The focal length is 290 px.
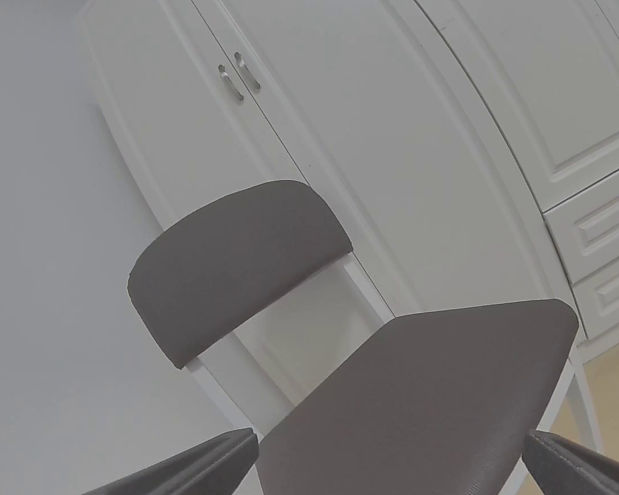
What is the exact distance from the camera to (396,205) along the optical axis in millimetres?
593

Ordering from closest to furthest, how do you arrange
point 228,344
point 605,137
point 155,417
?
point 605,137
point 155,417
point 228,344

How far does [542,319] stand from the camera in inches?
9.58

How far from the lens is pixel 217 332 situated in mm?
460

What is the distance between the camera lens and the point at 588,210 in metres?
0.446

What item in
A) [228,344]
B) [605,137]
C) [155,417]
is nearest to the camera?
[605,137]

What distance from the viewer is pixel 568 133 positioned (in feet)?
1.464

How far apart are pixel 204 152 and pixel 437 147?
52.6 cm

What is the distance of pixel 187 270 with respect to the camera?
47.6 centimetres

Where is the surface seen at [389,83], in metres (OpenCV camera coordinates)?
(0.146, -0.338, 0.550)

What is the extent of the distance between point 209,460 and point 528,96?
0.714 metres

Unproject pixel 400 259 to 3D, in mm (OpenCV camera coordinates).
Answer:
(192, 24, 612)

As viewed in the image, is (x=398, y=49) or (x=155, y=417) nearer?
(x=398, y=49)

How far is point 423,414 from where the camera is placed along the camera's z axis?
243mm

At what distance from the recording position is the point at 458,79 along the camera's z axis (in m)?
0.505

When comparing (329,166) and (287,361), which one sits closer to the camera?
(329,166)

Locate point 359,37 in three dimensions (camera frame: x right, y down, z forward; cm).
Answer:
(8.0, -44.0, 55.0)

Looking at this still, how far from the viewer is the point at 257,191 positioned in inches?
22.10

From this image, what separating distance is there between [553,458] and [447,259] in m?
0.578

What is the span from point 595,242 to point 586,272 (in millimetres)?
73

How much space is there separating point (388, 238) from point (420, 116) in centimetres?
26.0

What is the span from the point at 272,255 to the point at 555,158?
1.961 ft
